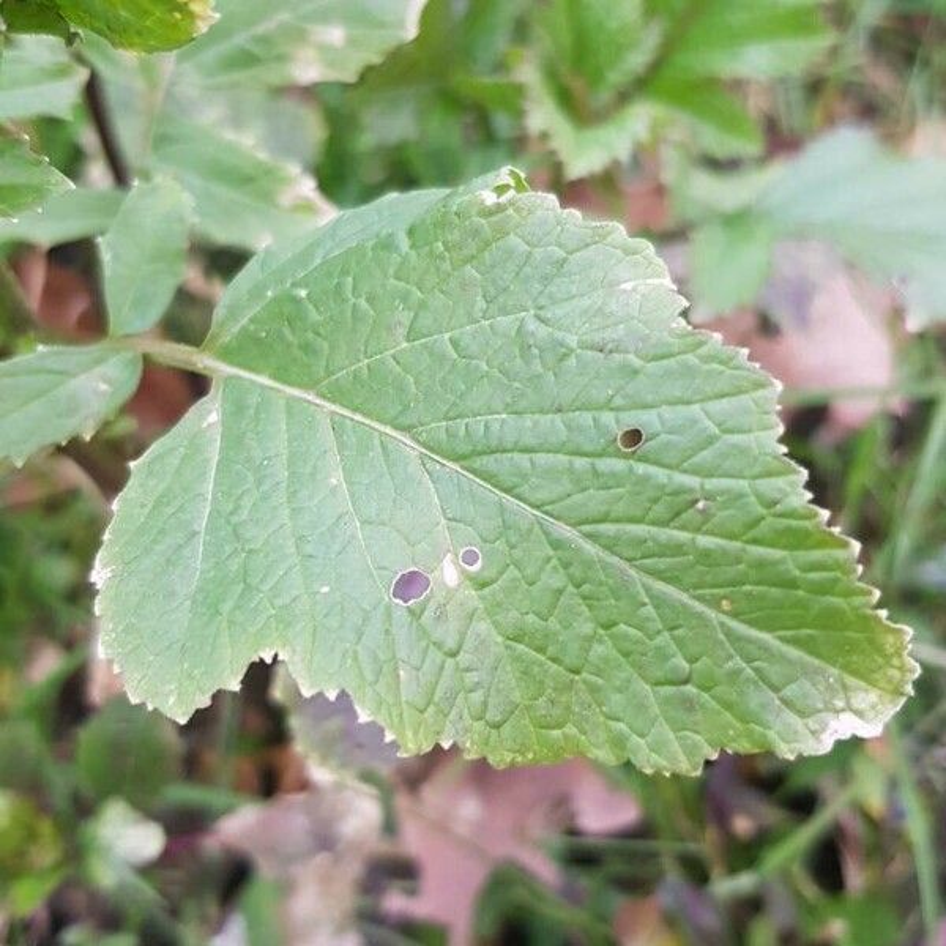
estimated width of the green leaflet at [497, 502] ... 6.0 cm
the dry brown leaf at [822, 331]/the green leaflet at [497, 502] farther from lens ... The dry brown leaf
